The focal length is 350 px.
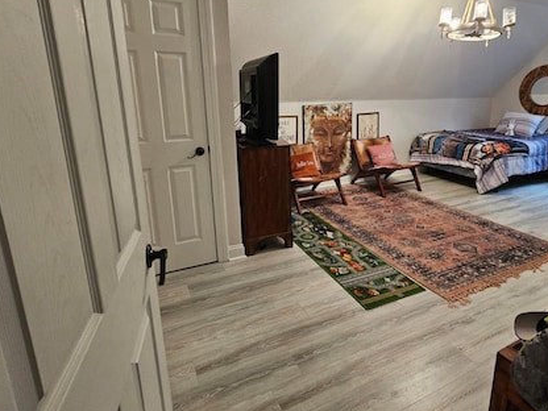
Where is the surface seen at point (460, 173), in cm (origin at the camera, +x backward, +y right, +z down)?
(-467, 264, -46)

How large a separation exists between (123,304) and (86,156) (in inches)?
13.4

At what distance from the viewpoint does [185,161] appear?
2.66 meters

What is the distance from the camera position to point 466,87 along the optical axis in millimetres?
5309

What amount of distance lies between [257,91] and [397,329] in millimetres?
1971

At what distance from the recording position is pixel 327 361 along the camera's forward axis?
1903 mm

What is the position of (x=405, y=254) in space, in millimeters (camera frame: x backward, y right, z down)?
(-2953, 1141, 418)

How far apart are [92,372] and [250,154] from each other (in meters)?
2.38

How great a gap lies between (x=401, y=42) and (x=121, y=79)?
402 cm

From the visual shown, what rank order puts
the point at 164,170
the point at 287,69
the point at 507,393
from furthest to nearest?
the point at 287,69 > the point at 164,170 > the point at 507,393

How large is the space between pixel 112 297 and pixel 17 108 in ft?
1.32

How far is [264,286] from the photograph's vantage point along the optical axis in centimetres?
263

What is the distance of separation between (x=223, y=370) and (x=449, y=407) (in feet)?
3.64

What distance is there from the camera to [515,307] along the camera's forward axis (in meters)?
2.19

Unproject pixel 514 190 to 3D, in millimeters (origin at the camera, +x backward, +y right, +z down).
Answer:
(-4460, 3287, -209)

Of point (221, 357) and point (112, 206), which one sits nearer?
point (112, 206)

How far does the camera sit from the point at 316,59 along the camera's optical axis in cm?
395

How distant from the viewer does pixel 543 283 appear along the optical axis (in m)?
2.41

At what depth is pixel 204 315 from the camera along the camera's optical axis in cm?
236

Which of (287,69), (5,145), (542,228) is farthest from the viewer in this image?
(287,69)

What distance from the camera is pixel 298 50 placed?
377 cm

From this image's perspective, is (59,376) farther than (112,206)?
No

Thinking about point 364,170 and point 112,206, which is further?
point 364,170
